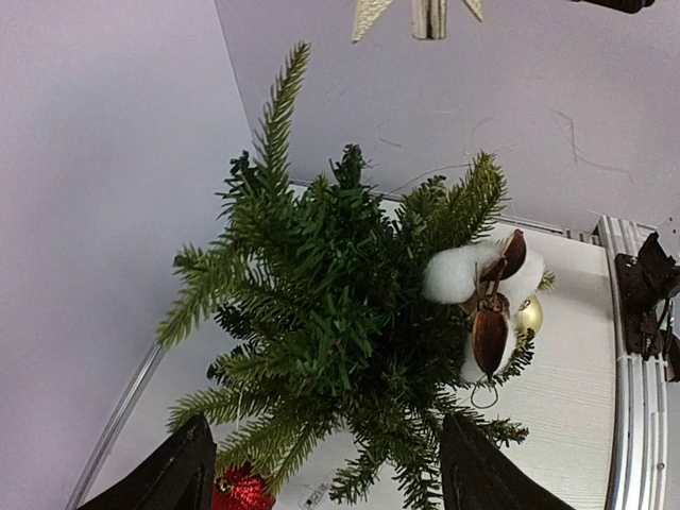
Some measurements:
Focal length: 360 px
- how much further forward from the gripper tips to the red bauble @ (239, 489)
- 4.5 centimetres
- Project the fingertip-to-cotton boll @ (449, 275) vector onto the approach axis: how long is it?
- 7.8 centimetres
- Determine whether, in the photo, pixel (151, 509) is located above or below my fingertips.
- below
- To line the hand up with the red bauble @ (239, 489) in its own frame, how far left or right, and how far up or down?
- left 5.7 centimetres, down 13.1 centimetres
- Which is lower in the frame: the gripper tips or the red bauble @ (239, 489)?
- the red bauble @ (239, 489)
